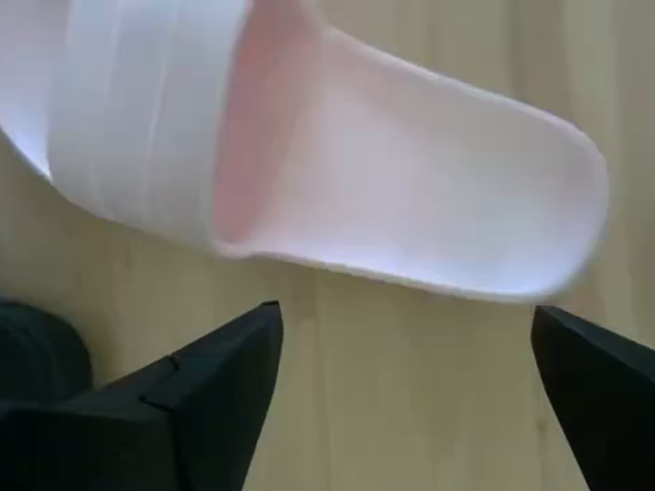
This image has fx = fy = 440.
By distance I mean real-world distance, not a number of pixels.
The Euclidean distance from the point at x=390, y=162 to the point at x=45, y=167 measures 5.9 in.
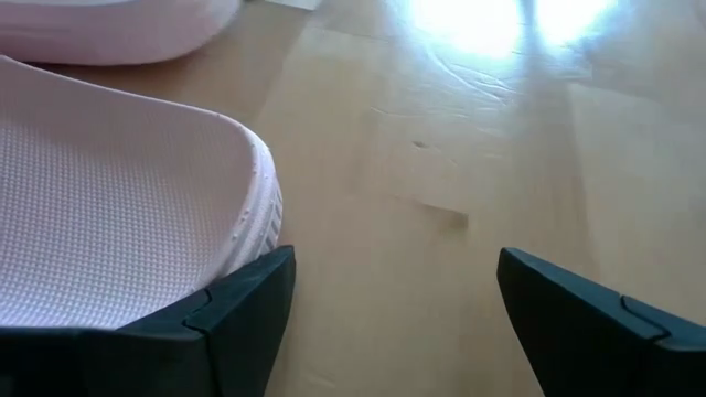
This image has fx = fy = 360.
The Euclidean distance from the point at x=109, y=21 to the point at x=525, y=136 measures 7.2 in.
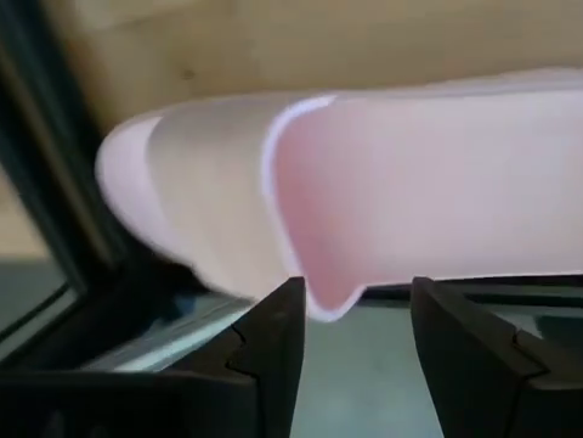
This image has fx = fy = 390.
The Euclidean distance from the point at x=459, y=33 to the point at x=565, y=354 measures 5.1 in.
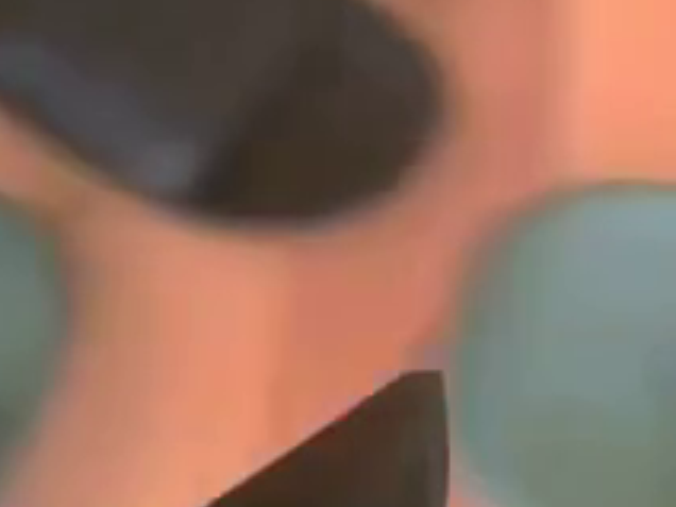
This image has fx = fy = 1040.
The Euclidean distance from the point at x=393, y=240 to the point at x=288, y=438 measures 3.0 in.
